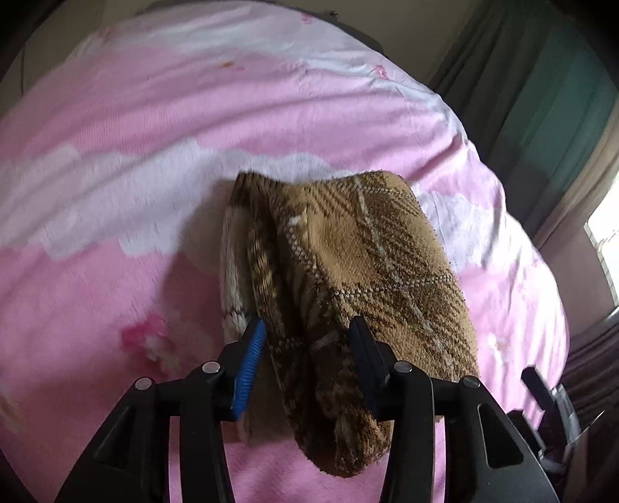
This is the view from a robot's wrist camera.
[request] Measured from the camera, is the surface at 466,205 farther than the surface at 442,141? Return a boolean.
[reply] false
[request] Is the surface at 280,76 further away from the camera than the surface at 209,225? Return a boolean.
[reply] true
[request] Quick check: how far is the surface at 466,205 from the surface at 139,124 in meters? Tell me briefly.
[reply] Best guess: 0.512 meters.
[request] Camera distance of the surface at 139,124 in meters? Tell me briefly.
[reply] Estimated at 0.188 meters.
[request] Depth to the surface at 383,218, please. In meters, please. Tell me briefly.
[reply] Around 0.173 meters.
[request] What's the range from the camera to the surface at 439,243 in meters? Tell me briefly.
[reply] I'd say 0.179 meters.
